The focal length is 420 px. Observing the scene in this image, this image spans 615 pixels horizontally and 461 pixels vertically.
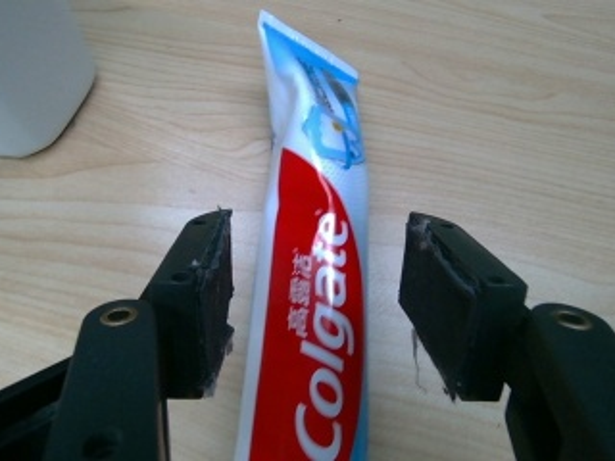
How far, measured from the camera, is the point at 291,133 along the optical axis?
0.153 m

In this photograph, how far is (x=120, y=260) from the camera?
0.164 m

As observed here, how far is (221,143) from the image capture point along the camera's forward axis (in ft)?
0.630

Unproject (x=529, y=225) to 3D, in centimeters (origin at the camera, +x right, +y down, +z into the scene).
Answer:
(9.3, -0.2, 18.0)

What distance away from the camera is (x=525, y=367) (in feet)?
0.236

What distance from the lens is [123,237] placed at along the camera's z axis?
169 mm

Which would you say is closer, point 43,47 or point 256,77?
point 43,47

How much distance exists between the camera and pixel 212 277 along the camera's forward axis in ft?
0.271

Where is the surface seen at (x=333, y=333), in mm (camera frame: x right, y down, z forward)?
(7, 29, 118)

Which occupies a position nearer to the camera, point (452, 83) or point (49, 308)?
point (49, 308)

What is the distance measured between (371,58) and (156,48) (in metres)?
0.114

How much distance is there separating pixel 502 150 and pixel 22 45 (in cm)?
20.6

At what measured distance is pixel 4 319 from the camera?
0.498ft

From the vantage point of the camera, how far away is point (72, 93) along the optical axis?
0.609ft

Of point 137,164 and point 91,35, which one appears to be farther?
point 91,35

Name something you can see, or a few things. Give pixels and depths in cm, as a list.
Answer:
- toothpaste tube [314,289]: 12.3 cm

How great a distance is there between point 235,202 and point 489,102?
13.4cm

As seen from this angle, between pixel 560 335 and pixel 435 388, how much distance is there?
93mm
